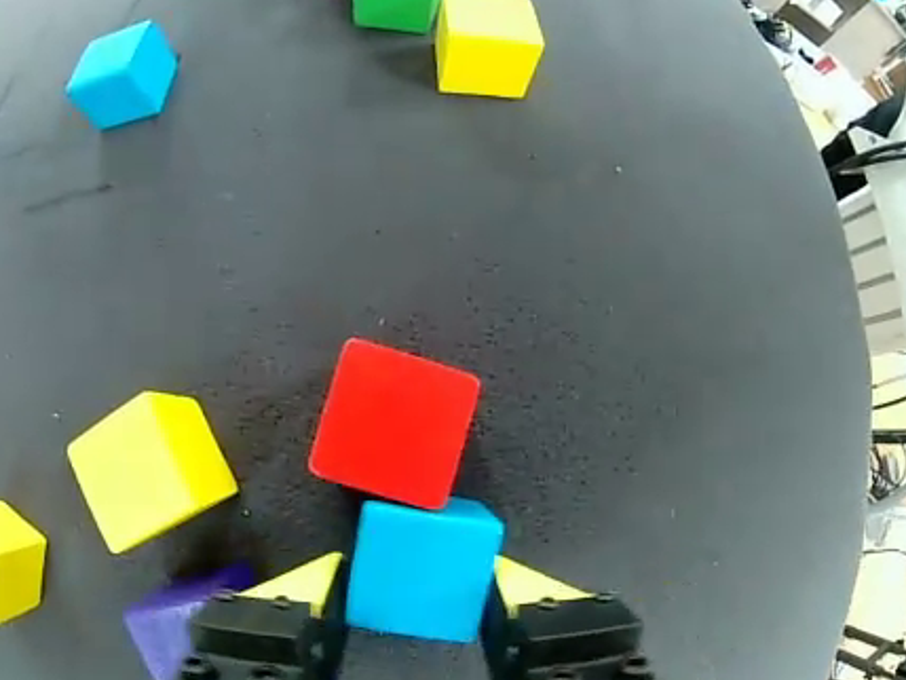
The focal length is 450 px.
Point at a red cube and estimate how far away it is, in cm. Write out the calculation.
Location: (395, 421)
Opposite edges: (323, 403), (464, 448)
Apparent span = √((464 − 323)² + (448 − 403)²) = 148 px
Physical span ≈ 3.1 cm
Depth = focal length × physical span ÷ apparent span = 450 × 3.1 ÷ 148 = 9.4 cm
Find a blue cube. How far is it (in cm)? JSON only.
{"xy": [425, 569], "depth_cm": 9.0}
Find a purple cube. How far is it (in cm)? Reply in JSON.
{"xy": [178, 617], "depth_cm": 8.5}
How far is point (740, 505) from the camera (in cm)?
12.5
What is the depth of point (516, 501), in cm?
12.1
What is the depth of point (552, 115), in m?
0.133
